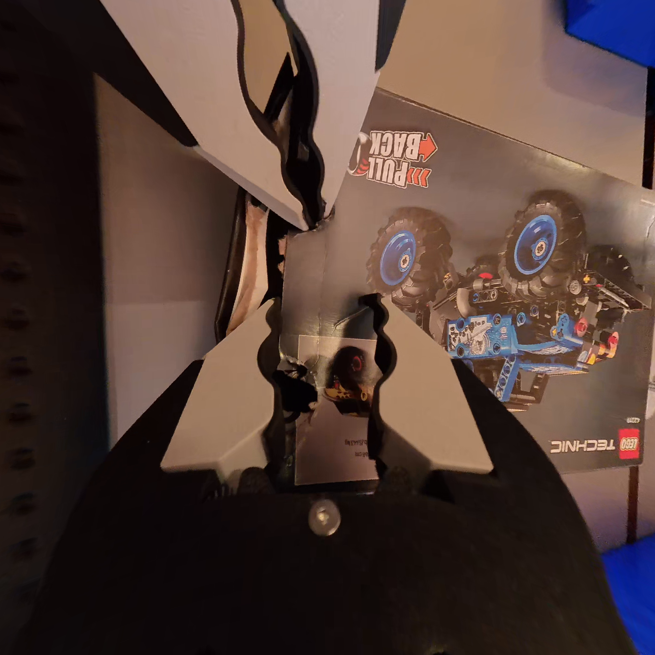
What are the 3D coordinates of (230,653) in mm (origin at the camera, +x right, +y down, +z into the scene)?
(-13, 43, 36)

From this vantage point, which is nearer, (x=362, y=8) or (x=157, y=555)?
(x=157, y=555)

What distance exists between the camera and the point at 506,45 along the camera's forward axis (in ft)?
0.769

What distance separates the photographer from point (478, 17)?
0.735ft

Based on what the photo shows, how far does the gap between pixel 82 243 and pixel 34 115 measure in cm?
5.7

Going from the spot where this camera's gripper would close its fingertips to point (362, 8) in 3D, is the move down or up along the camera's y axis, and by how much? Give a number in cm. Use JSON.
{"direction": "up", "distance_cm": 6.5}

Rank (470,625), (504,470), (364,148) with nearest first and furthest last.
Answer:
(470,625) → (504,470) → (364,148)

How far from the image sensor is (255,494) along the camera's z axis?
0.181ft

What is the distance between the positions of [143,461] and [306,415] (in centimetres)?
7.7

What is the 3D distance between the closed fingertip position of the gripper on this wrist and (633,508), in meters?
0.460

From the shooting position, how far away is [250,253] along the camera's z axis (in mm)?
130

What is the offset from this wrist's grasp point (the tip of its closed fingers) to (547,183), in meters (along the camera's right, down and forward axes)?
(0.125, -0.067, 0.004)

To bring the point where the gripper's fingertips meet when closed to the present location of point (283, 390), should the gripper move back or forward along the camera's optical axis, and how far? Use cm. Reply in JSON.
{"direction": "back", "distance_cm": 2.1}

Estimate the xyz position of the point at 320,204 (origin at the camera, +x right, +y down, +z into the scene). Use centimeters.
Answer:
(-0.3, -5.2, 11.7)

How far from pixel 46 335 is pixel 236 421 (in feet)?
0.416

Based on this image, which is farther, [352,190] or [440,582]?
[352,190]

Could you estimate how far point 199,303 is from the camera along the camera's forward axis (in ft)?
0.546

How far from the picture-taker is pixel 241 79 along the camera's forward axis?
0.243ft

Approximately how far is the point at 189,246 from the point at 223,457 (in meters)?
0.140

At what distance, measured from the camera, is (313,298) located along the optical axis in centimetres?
13.3

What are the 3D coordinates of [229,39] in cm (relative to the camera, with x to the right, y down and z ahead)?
(-2.3, -6.8, 6.5)

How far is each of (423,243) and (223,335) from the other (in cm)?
11.1

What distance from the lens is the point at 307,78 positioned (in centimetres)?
8.3

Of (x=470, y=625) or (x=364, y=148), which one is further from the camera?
(x=364, y=148)

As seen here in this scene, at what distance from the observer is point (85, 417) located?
14.1 centimetres

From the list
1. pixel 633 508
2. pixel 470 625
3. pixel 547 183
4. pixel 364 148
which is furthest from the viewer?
pixel 633 508

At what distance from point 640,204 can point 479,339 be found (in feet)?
0.494
